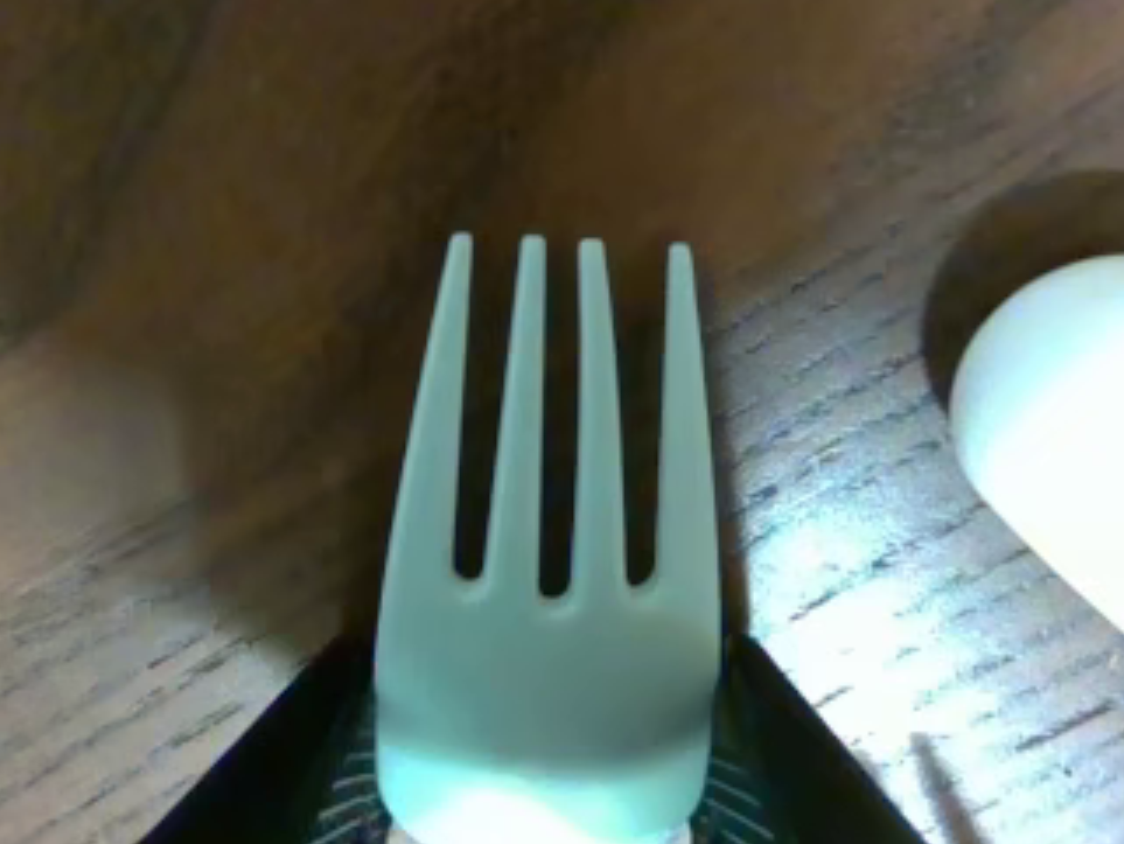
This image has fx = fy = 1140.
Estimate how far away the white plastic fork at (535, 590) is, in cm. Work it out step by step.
Real span ≈ 2.4 cm
Edges: (386, 584), (714, 599)
Span in the image = sqrt((714 - 386)^2 + (599 - 584)^2) = 328 px
Depth = focal length * real span / span in the image = 1140 * 2.4 / 328 = 8.3 cm
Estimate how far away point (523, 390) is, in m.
0.08
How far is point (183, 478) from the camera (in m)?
0.09
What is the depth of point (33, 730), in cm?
9.9
